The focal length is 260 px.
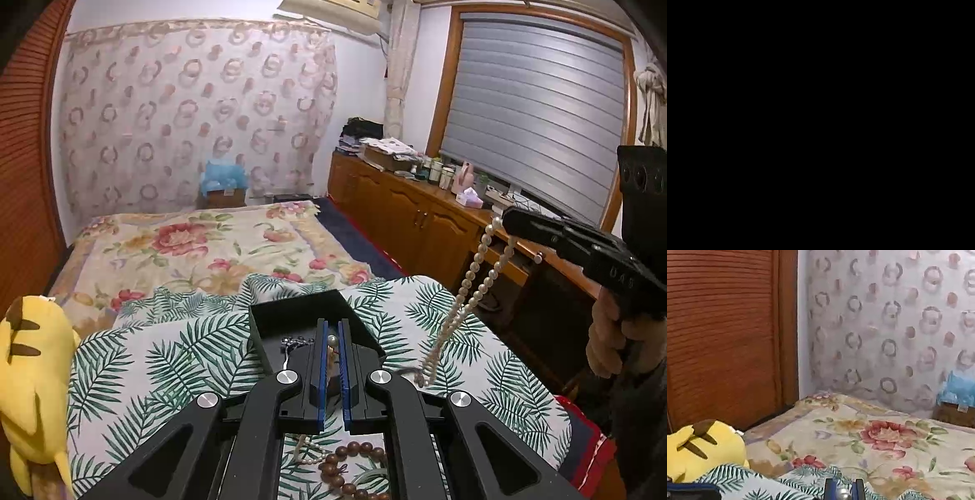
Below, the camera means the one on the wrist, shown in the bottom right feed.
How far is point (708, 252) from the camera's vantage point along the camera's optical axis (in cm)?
97.5

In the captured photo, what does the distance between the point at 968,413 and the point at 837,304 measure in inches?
54.66

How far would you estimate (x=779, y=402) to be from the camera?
1.559m

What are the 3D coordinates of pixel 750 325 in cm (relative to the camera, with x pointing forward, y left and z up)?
(127.4, 35.0, 25.3)

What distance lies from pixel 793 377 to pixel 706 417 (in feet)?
4.394

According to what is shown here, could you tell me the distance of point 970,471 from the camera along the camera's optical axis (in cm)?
90.8

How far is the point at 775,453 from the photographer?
3.384 ft

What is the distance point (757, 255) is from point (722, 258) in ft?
0.763

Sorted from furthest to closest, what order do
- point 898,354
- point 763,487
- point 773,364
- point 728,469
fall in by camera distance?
point 898,354, point 773,364, point 728,469, point 763,487

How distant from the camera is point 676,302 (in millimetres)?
891

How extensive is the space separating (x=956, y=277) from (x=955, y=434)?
1246mm

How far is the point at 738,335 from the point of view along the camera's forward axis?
3.979 feet

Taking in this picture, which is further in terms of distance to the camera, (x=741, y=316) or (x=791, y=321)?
(x=791, y=321)

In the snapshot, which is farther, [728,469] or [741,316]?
[741,316]

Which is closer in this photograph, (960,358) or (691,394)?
(691,394)

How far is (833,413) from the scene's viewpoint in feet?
4.664

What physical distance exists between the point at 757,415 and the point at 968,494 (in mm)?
1089

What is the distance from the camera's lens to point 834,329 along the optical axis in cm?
232.6

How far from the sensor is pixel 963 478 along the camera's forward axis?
34.31 inches

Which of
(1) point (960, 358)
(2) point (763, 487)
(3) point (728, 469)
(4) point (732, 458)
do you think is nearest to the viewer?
(2) point (763, 487)

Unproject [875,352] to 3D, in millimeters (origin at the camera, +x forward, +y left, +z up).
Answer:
(2194, -451, 201)

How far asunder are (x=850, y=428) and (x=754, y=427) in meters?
0.482

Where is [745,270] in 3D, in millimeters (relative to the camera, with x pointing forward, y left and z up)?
(1180, 366, 517)
